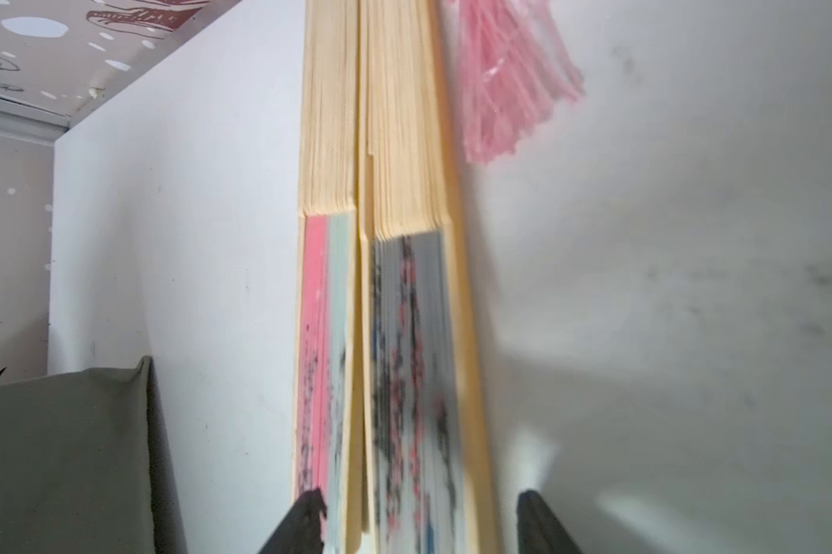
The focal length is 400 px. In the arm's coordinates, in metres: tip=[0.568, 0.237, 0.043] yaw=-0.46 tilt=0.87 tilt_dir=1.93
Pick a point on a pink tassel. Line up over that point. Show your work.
Pink tassel: at (511, 55)
Spot straight below the gripper: (454, 493)
Offset right in the picture ≈ 0.018 m
Offset up in the picture ≈ 0.106 m
Picture right, in the arm's axes = (cos(yaw), sin(yaw)) = (cos(-0.46), sin(-0.46)) = (0.896, -0.444)
Picture up, in the arm's axes = (-sin(yaw), cos(yaw)) = (0.444, 0.896)
Move = offset right × picture right + offset up × picture up = 0.018 × (0.896, -0.444) + 0.106 × (0.444, 0.896) = (0.063, 0.087) m
New position = tip + move = (0.568, 0.237) + (0.063, 0.087) = (0.631, 0.324) m
Length of the move = √(0.063² + 0.087²) = 0.107 m
Lined up before the move (within 0.02 m)? 0.107 ≥ 0.02, so no
